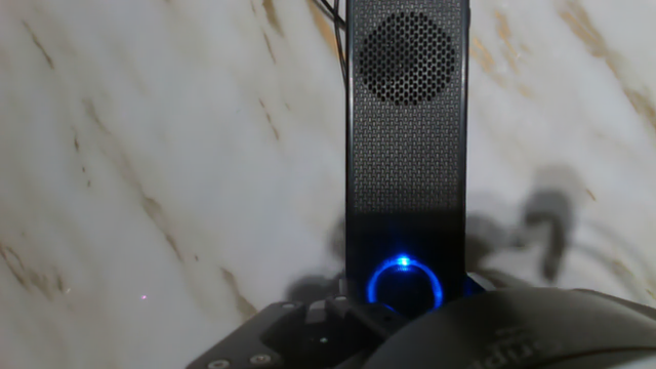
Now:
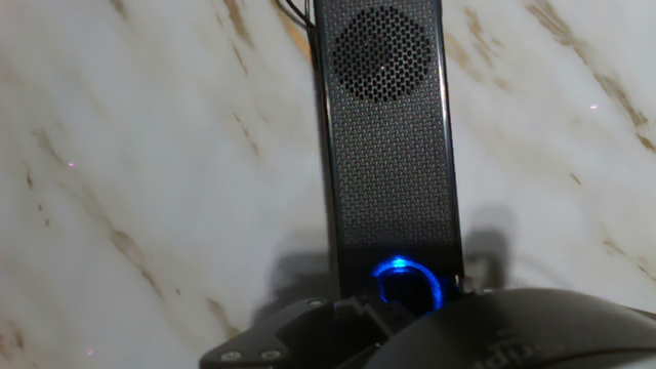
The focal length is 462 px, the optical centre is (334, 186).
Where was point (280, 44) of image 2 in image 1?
[308, 35]
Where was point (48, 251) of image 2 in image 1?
[88, 209]
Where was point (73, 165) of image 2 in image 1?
[114, 134]
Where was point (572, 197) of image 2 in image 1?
[583, 211]
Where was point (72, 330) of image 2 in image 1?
[104, 280]
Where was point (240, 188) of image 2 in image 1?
[259, 169]
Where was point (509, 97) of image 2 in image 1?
[531, 105]
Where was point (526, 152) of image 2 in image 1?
[541, 161]
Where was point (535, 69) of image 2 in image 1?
[561, 78]
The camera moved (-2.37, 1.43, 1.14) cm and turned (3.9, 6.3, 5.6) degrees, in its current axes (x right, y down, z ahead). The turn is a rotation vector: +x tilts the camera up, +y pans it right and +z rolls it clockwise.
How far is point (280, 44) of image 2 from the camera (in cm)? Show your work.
Match in image 1: (308, 35)
Lens distortion: small
Without the rotation = (308, 35) rotated by (-3.9, -6.3, -5.6) degrees = (244, 73)
Shift in x = 244 - 280 = -36 px
Pixels from centre = 244 - 334 = -90 px
Depth = (focal length * move right - pixels from centre * move ahead) / shift = (462 * (-2.37) - (-90) * 1.14) / (-36) = (-1094.94 - (-102.6)) / (-36) = -992.34 / (-36) = 27.6 cm
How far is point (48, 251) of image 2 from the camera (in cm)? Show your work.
Match in image 1: (88, 209)
Lens distortion: small
Without the rotation = (88, 209) rotated by (-3.9, -6.3, -5.6) degrees = (22, 272)
Shift in x = 22 - 48 = -26 px
Pixels from centre = 22 - 334 = -312 px
Depth = (focal length * move right - pixels from centre * move ahead) / shift = (462 * (-2.37) - (-312) * 1.14) / (-26) = (-1094.94 - (-355.68)) / (-26) = -739.26 / (-26) = 28.4 cm
